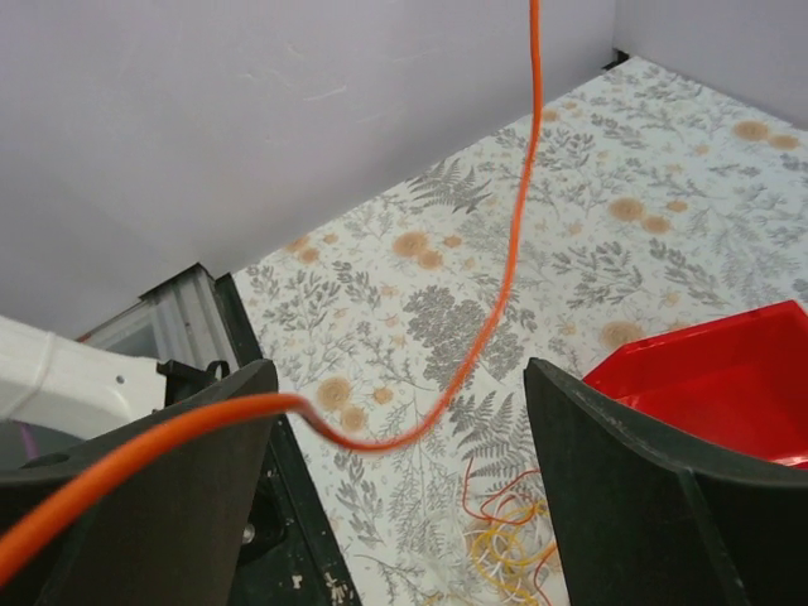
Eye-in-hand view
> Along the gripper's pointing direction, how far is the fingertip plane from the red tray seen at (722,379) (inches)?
6.1
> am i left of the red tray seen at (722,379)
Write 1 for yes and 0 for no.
1
